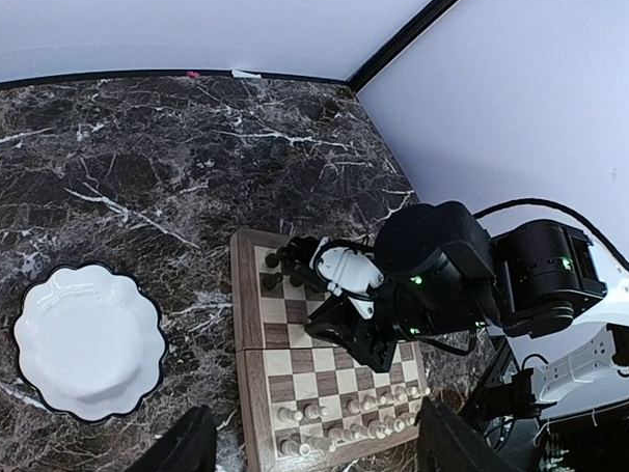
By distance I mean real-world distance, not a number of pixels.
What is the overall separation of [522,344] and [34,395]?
914 mm

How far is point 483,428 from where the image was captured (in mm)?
553

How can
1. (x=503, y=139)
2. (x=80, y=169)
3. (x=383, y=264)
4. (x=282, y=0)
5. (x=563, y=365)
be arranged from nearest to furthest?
(x=383, y=264) → (x=80, y=169) → (x=563, y=365) → (x=282, y=0) → (x=503, y=139)

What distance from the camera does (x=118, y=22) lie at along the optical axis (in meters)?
0.365

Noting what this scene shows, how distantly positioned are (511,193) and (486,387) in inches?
15.92

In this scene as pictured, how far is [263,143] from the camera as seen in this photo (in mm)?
536

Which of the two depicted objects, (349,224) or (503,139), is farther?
(503,139)

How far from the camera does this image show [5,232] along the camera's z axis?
0.862 ft

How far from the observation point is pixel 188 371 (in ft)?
1.080

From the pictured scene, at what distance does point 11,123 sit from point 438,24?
0.827 metres

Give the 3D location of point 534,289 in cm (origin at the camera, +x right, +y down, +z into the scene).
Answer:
(15.5, 3.8, 21.7)

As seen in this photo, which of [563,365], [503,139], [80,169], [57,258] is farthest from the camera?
[503,139]

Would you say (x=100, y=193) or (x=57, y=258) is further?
(x=100, y=193)

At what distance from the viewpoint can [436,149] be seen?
2.542 ft

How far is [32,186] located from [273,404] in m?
0.349

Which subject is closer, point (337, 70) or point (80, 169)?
point (80, 169)

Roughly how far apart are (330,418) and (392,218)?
0.253 meters

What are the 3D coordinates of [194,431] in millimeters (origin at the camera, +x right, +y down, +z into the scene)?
(-30, 49, 77)

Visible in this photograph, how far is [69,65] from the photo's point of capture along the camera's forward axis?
0.374 meters

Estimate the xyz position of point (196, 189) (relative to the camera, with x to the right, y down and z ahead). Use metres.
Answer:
(-0.148, -0.059, 0.429)

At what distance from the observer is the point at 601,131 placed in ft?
1.684

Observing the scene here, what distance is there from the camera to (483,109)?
2.214ft

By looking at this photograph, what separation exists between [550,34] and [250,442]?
842 millimetres
